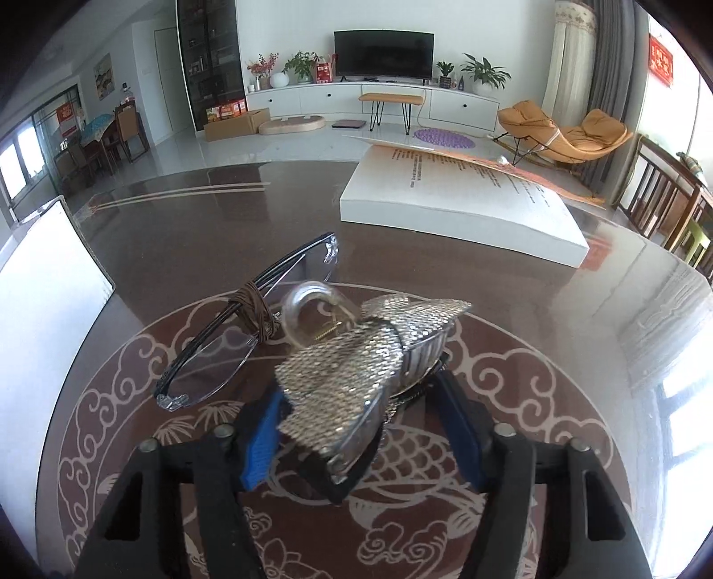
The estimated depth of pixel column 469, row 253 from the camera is 0.185 m.
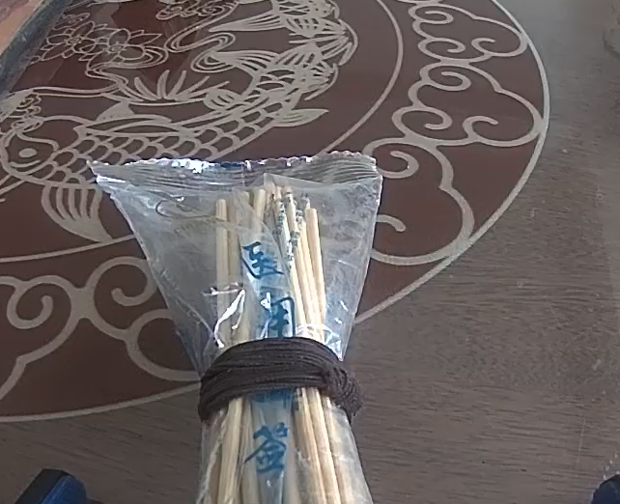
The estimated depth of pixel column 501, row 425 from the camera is 0.122 m.
